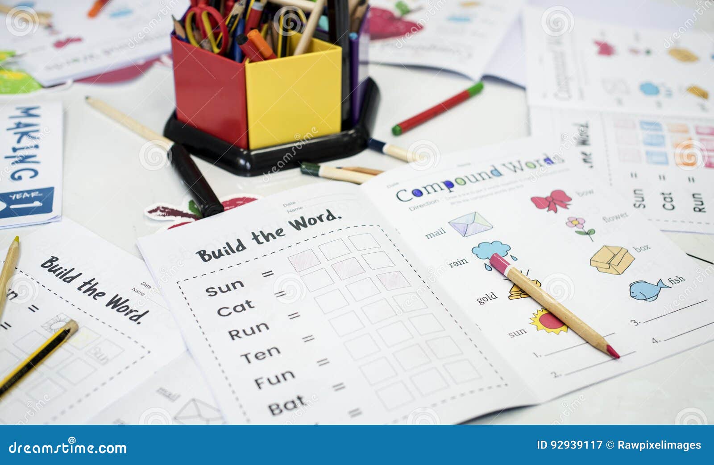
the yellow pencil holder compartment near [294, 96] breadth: 0.08 metres
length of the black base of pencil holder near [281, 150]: 0.16 metres
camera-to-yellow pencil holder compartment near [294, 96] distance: 0.72 metres
